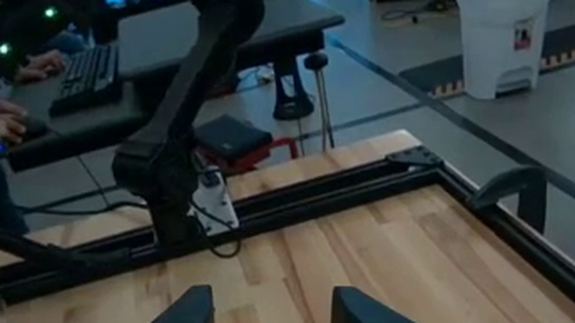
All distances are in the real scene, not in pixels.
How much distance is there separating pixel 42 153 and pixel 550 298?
0.886 meters

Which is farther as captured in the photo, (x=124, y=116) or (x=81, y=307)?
(x=124, y=116)

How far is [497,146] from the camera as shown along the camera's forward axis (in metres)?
2.564

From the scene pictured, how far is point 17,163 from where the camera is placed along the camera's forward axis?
101.7 centimetres

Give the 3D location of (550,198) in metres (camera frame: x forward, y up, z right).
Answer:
(2.148, -0.144, 0.976)

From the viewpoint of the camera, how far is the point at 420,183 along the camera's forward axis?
0.773 m

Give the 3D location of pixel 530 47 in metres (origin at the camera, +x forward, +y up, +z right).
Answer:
(2.929, 0.558, 1.200)

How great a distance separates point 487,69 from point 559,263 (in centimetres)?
256.6

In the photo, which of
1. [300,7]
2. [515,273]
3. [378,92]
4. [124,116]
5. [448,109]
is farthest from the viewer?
[378,92]

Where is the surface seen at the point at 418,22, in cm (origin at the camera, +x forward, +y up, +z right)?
(443.2, 105.1, 98.5)

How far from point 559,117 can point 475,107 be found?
1.294 feet

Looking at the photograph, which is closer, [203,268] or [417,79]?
[203,268]

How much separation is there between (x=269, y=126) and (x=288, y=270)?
2461mm

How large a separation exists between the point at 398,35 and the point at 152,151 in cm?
382.8

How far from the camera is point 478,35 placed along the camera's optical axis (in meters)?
2.908

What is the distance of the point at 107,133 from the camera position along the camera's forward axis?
1.042 meters

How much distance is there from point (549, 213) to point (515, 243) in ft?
5.227

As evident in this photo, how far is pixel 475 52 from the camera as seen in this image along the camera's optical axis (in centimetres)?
297.2

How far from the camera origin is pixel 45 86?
128.0 cm

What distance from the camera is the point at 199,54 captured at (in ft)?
2.371

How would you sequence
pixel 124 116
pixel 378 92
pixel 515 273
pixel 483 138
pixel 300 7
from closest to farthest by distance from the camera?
pixel 515 273, pixel 124 116, pixel 300 7, pixel 483 138, pixel 378 92

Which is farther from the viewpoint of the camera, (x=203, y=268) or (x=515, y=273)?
(x=203, y=268)

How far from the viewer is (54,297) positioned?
2.211ft
